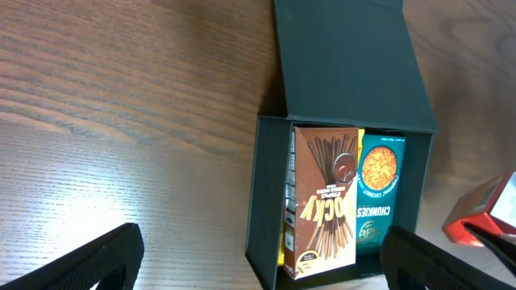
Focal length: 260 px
Is the box at (355, 87) less than 9cm from where the fingers end? Nope.
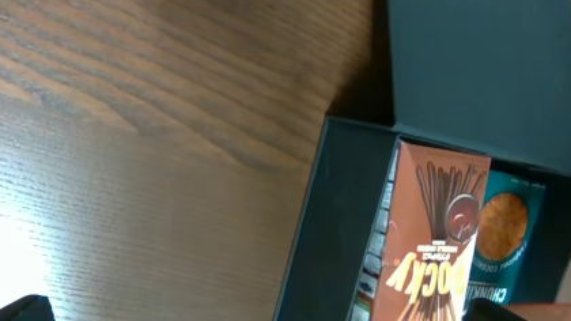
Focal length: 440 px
Is the box at (487, 90) less than 40cm from where the fingers end? Yep.
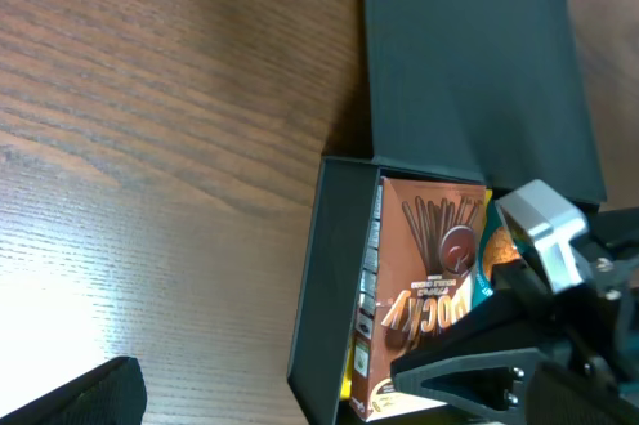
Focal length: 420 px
Is the box at (481, 116) less than 30cm from where the fingers end? Yep.
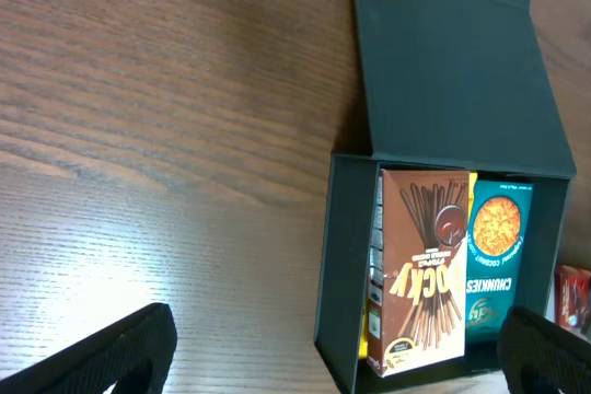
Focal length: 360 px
Is the box at (464, 111) less than 15cm from where the fingers end? Nope.
